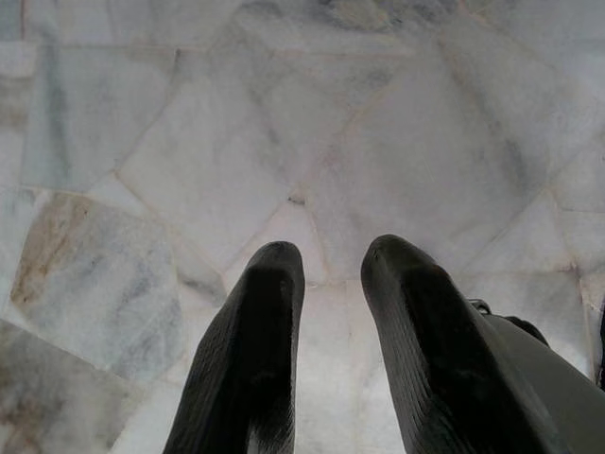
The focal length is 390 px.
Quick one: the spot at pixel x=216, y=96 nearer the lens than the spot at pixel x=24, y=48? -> yes
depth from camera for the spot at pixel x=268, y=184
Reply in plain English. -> About 69.3 centimeters from the camera.
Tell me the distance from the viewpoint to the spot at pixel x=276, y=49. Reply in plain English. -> The camera is 69.9 centimeters from the spot at pixel x=276, y=49.
